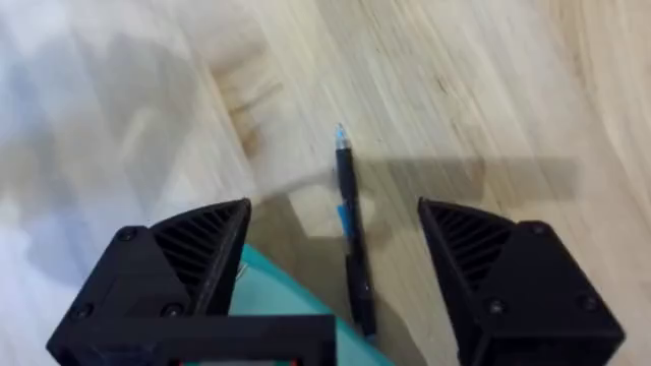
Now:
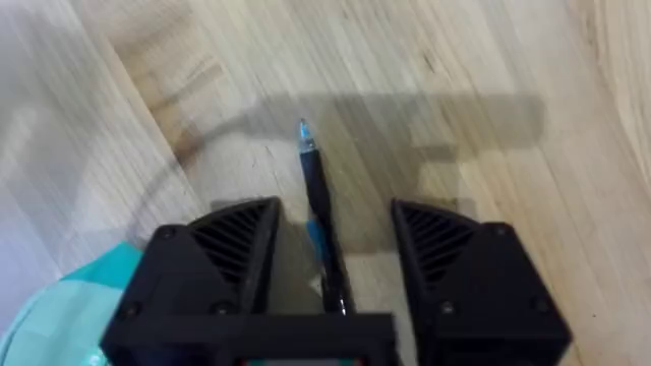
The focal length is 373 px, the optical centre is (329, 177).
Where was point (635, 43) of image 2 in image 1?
[617, 75]
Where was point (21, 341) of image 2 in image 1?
hidden
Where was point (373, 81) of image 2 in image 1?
[397, 100]
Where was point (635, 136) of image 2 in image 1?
[622, 152]
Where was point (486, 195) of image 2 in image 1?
[489, 195]
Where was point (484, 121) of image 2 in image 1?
[487, 133]
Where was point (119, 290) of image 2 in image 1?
hidden
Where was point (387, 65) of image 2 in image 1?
[408, 87]
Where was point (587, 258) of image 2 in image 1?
[582, 258]
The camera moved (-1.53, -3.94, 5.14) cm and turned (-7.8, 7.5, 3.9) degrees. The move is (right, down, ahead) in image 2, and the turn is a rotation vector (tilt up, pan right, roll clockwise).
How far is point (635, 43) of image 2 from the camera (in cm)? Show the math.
Same point in image 1: (617, 75)
Lens distortion: small
Without the rotation = (617, 75) rotated by (7.8, -7.5, -3.9) degrees = (549, 12)
Parallax in x = 549 − 635 = -86 px
Pixels from centre = 549 − 329 = 220 px
Depth = (focal length × move right − pixels from centre × move ahead) ÷ parallax = (373 × (-1.53) − 220 × 5.14) ÷ (-86) = (-570.69 − 1130.8) ÷ (-86) = -1701.49 ÷ (-86) = 19.8 cm
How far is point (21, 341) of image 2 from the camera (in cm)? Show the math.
Same point in image 1: hidden, so can't triangulate
Depth by eye ≈ 15.7 cm
